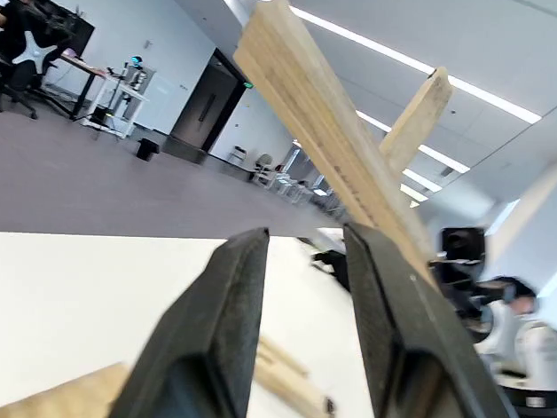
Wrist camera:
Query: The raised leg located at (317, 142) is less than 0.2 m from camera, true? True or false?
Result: True.
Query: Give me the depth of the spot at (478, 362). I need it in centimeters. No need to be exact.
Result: 5 cm.
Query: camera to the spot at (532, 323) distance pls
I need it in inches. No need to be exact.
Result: 12 in.
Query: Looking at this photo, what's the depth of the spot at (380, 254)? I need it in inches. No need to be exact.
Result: 3 in.
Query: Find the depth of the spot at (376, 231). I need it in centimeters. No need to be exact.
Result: 8 cm.
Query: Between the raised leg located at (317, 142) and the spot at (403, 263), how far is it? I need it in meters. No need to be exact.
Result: 0.09 m.
